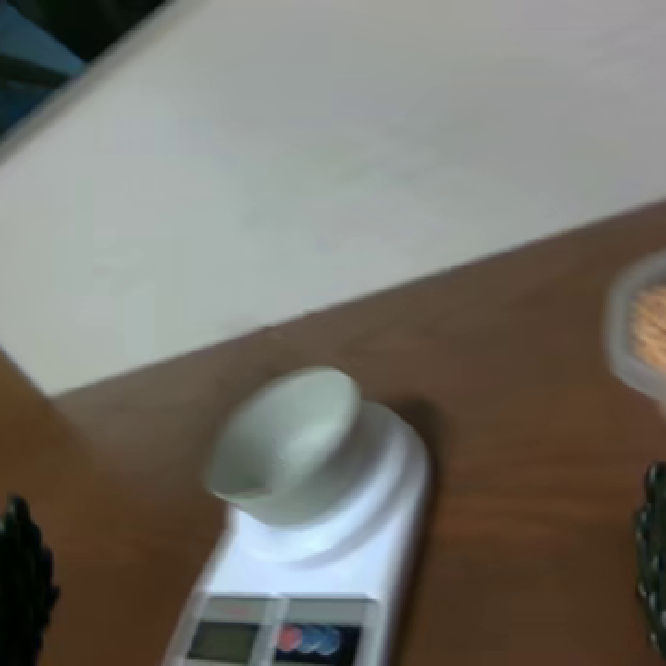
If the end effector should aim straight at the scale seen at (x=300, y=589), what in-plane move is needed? Left by 0.017 metres, down by 0.231 metres.
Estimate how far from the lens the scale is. About 0.374 metres.
